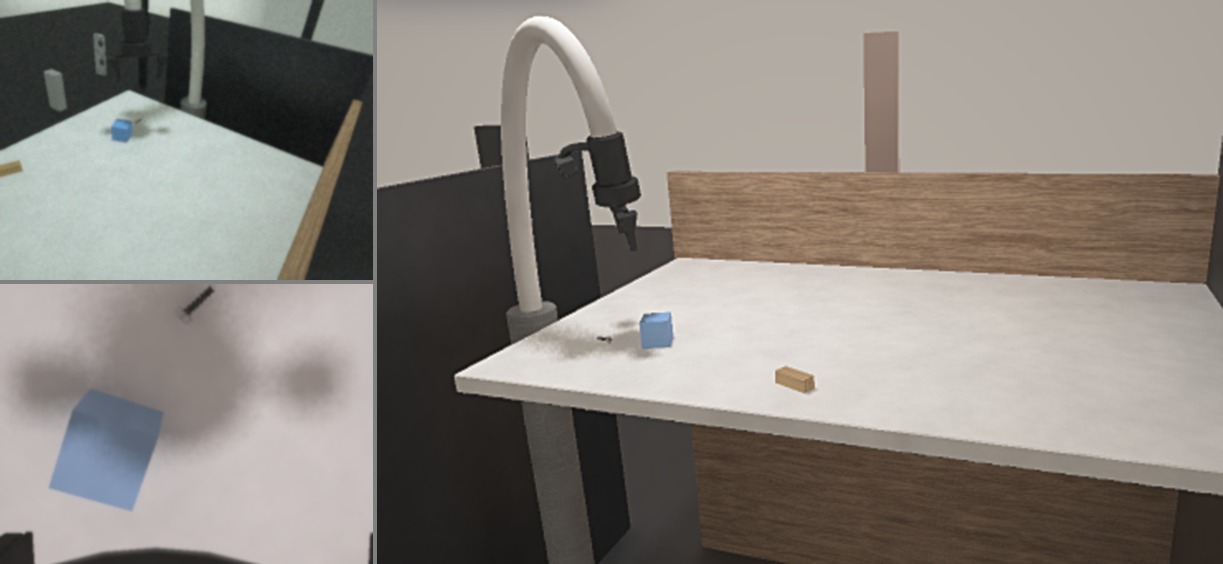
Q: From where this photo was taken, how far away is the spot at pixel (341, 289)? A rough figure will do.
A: 28 cm
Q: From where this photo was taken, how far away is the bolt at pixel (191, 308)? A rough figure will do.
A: 28 cm
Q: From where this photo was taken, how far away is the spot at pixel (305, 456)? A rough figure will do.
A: 31 cm
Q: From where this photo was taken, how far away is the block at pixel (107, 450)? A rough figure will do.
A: 26 cm
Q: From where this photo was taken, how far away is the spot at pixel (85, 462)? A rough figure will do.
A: 27 cm
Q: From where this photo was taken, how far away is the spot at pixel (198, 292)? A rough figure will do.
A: 28 cm
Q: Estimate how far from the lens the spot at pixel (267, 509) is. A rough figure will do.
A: 33 cm
